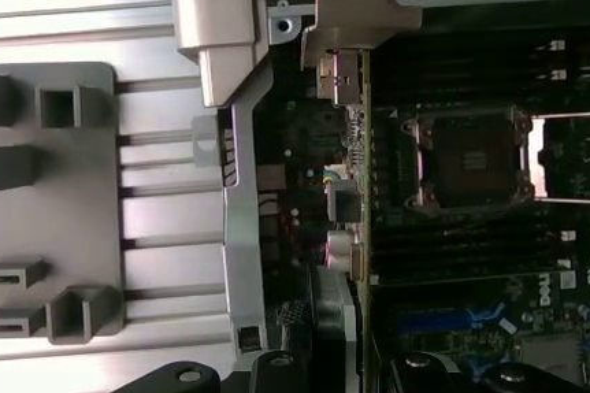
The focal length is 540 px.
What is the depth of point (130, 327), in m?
0.416
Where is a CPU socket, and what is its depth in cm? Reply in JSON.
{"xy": [471, 152], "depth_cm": 39.2}
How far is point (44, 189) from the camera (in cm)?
40.4
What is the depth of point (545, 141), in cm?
38.5
